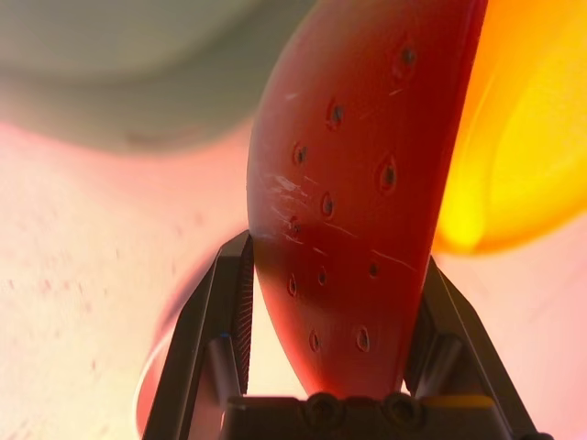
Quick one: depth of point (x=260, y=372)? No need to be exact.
Depth: 23 cm.
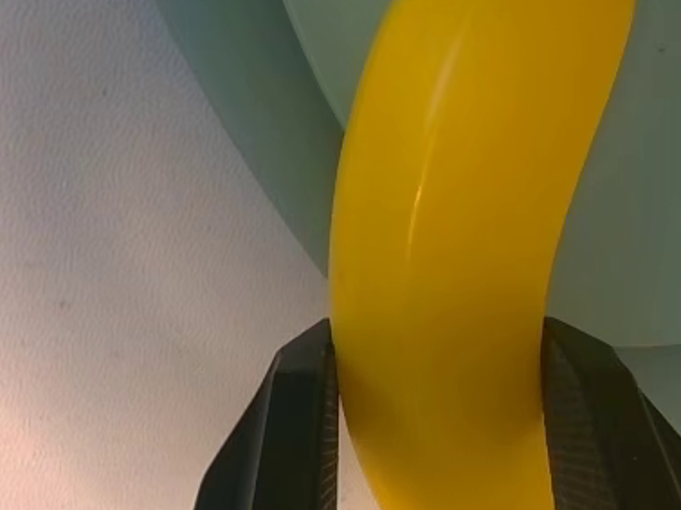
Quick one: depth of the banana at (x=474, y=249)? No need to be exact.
Depth: 11 cm.
